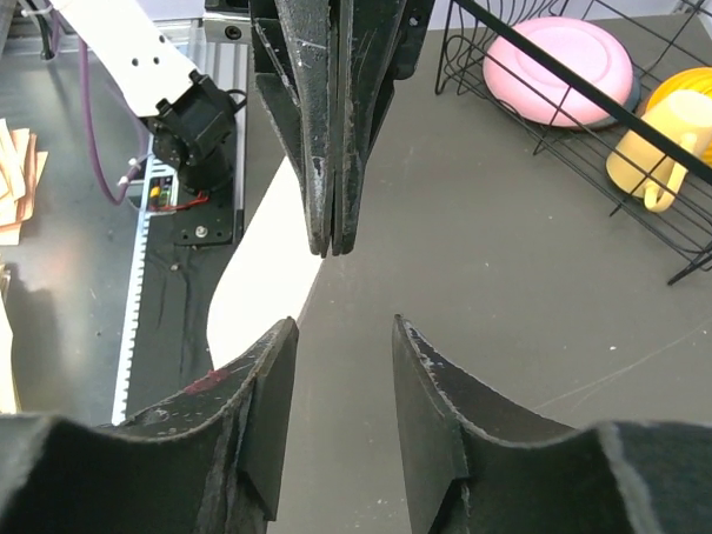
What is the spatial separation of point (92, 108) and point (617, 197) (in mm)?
715

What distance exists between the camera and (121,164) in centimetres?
60.1

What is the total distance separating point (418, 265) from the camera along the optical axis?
539 mm

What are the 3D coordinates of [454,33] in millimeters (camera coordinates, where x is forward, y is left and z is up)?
(700, -151, 357)

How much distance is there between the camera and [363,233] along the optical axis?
0.557 metres

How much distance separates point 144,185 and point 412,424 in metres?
0.580

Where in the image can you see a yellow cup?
[683,115]

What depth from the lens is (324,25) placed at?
0.378 feet

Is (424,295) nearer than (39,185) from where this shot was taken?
Yes

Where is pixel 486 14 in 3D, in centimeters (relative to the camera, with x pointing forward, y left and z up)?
(50.0, -14.3, 27.6)

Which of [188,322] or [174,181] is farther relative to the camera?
[174,181]

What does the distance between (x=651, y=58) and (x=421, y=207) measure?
0.440 meters

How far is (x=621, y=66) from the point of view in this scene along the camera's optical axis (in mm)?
600

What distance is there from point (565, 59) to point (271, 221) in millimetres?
585

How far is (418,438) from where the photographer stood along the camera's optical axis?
0.095 m

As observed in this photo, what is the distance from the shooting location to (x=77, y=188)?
1.918 ft

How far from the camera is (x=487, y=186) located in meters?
0.584
